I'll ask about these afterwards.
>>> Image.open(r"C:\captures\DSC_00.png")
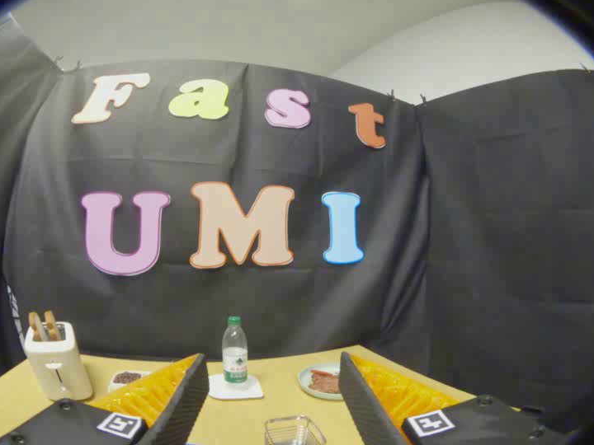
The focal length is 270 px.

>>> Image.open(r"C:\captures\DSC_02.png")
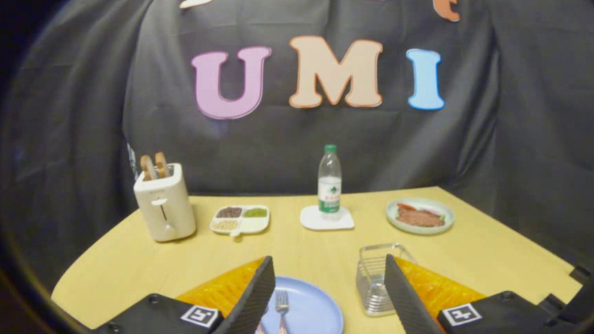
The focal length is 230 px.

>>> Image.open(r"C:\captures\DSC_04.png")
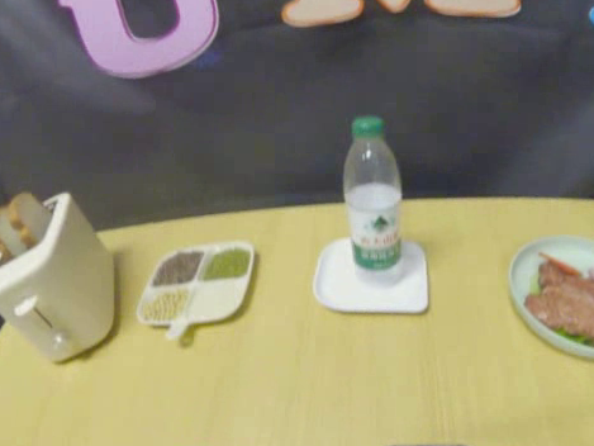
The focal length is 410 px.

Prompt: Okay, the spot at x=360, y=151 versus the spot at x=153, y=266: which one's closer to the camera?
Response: spot at x=360, y=151

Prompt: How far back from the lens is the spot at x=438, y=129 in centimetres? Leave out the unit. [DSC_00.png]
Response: 112.7

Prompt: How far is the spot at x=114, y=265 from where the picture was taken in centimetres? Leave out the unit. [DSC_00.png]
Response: 71.3

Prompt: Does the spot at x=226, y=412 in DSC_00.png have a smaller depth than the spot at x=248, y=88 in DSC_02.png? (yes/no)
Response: yes

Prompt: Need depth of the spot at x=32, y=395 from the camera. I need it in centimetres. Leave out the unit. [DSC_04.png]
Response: 45.1

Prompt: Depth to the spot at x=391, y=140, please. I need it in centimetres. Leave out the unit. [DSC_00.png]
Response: 116.9

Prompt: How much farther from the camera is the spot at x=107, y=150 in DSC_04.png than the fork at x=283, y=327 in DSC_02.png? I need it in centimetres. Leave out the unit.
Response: 50.3

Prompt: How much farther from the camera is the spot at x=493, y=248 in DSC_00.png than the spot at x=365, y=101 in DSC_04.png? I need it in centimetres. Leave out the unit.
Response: 17.3

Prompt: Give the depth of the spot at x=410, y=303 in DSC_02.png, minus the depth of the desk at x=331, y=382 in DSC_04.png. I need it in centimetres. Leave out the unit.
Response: -31.0

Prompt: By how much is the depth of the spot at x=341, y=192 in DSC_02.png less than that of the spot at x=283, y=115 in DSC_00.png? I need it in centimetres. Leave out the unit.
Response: 14.9

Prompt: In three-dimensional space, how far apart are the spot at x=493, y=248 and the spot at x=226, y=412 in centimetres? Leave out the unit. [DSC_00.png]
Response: 102.5

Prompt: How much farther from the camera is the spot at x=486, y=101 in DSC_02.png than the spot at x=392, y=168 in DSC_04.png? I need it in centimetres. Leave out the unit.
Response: 28.7

